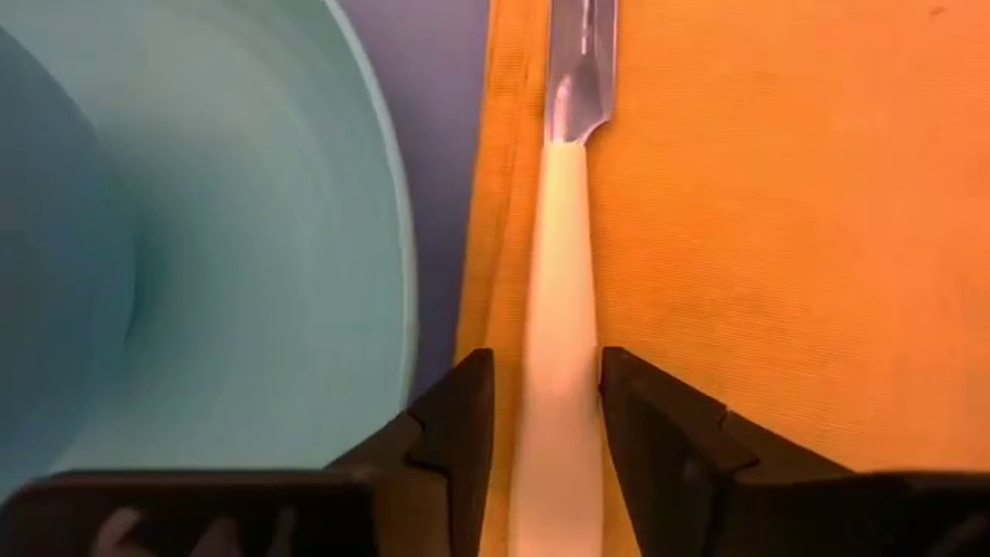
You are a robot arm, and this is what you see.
**Question:** How far left or right should I steer the arm to line up with the orange napkin at pixel (774,232) (mm)? No need to be exact. Count left as positive.
**Answer:** -52

**Question:** What translation of the gripper, in its own frame, lands the fingertips on the cream-handled knife at pixel (557,294) (mm)? No need to be exact. Positive means left and down and forward.
**Answer:** -2, -14, +7

**Question:** How far in front of the tool tip does the orange napkin at pixel (774,232) sit along the approach axis, ignoring sideways offset (mm)? No need to be exact.
**Answer:** 14

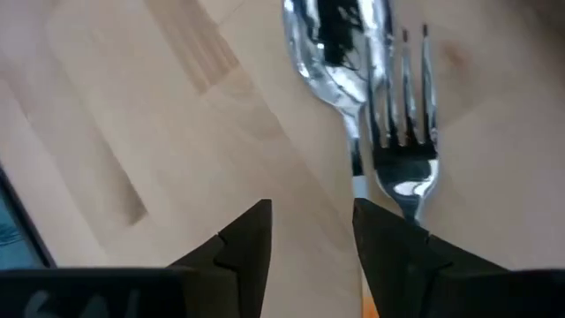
**Question:** How far left or right should I steer the arm to line up with the fork at pixel (405,162) (mm)? No need to be exact. Positive means left.
**Answer:** -37

**Question:** What translation of the gripper, in its own frame, lands the fingertips on the spoon at pixel (334,35) (mm)? No need to be exact. Count left and down and forward as positive.
**Answer:** -9, -62, +26

**Question:** How far in front of the tool tip does the fork at pixel (405,162) sit along the approach axis, ignoring sideways offset (mm)? No need to be exact.
**Answer:** 8

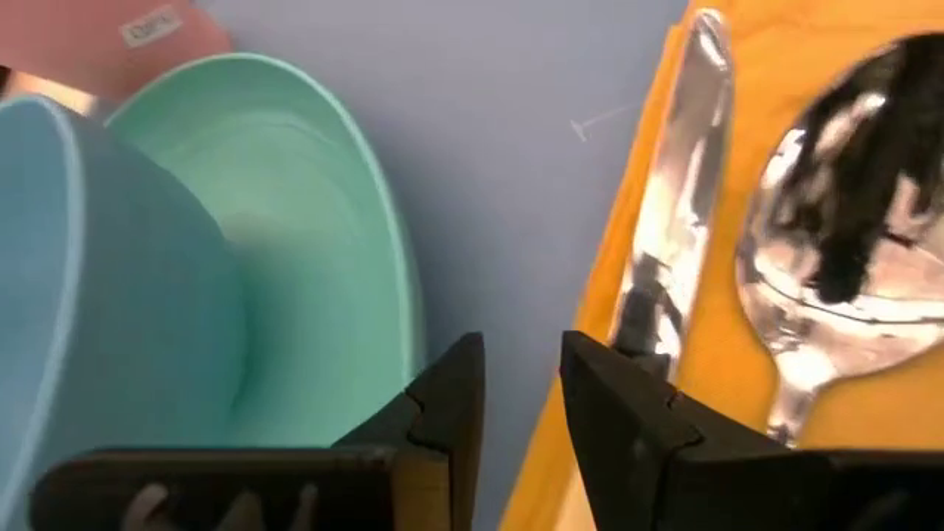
**Question:** How far left or right should I steer the arm to line up with the knife at pixel (682,192) (mm)? No need to be exact. Count left as positive.
**Answer:** -40

**Question:** What translation of the gripper, in its own frame, lands the fingertips on the spoon at pixel (847,252) (mm)? No need to be exact. Positive means left and down and forward.
**Answer:** -68, -23, -1

**Question:** How far in front of the tool tip does the orange napkin at pixel (767,74) sit along the approach axis, ignoring sideways offset (mm)? No need to be exact.
**Answer:** 34

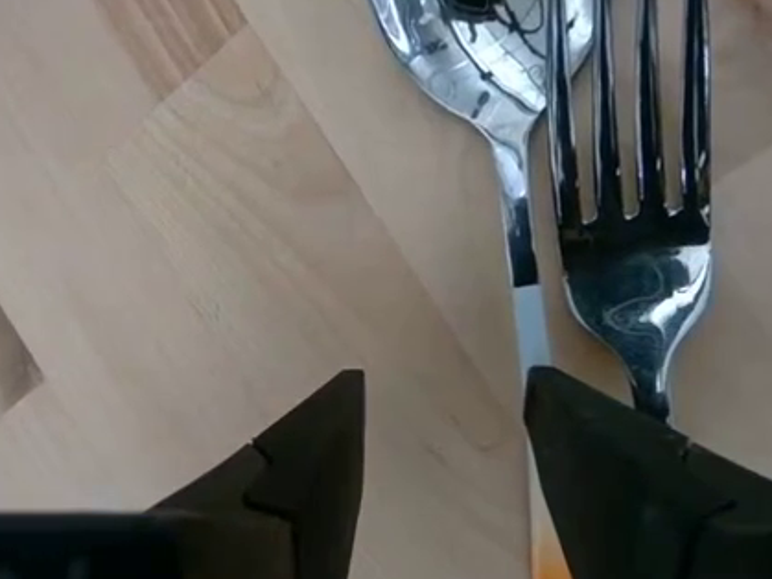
**Question:** How far left or right should I steer the arm to line up with the spoon at pixel (478,47) (mm)? No need to be exact. Count left as positive.
**Answer:** -4

**Question:** What translation of the gripper, in its own frame, lands the fingertips on the fork at pixel (636,231) (mm)? No need to be exact. Positive means left and down and forward.
**Answer:** -31, -29, +2

**Question:** How far in front of the tool tip does the spoon at pixel (478,47) sit along the approach axis, ignoring sideways offset (mm)? No need to be exact.
**Answer:** 14

